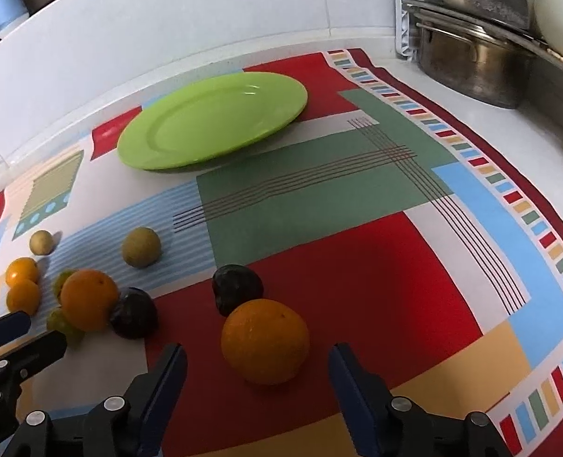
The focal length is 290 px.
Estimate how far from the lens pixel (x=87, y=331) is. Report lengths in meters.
0.152 meters.
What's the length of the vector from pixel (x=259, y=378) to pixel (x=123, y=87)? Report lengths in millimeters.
420 millimeters.
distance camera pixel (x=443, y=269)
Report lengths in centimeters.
15.5 centimeters.
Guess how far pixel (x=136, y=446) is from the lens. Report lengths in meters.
0.049 meters.
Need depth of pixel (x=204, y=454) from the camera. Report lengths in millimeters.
102 millimeters.
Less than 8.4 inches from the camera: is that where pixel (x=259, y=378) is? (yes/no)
Yes.
